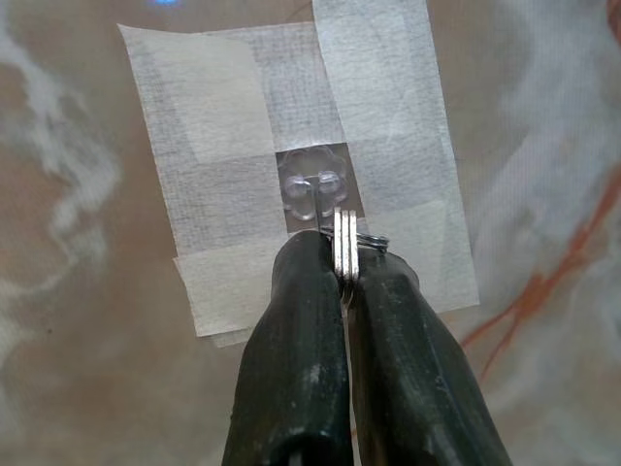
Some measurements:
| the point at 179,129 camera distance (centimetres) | 11.3 |
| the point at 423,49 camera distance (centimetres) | 12.0 |
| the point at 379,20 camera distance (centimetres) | 11.6 |
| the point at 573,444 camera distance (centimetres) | 17.8 |
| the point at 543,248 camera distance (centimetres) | 14.7 |
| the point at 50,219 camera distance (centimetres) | 11.4 |
